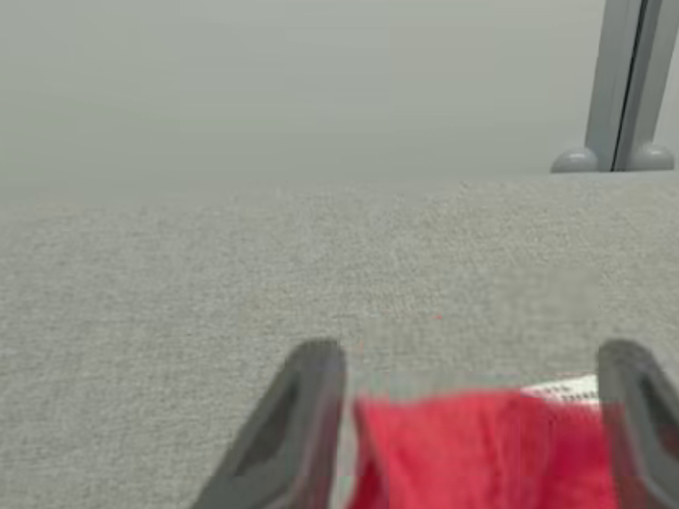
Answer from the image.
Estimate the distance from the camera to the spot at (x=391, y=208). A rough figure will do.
around 35 cm
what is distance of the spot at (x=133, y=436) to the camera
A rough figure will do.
around 23 cm
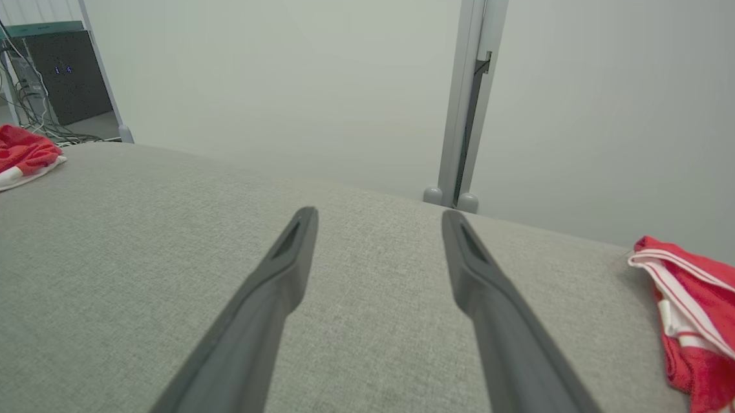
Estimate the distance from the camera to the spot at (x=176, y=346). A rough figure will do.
around 19 cm
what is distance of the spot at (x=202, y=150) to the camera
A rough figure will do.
around 87 cm
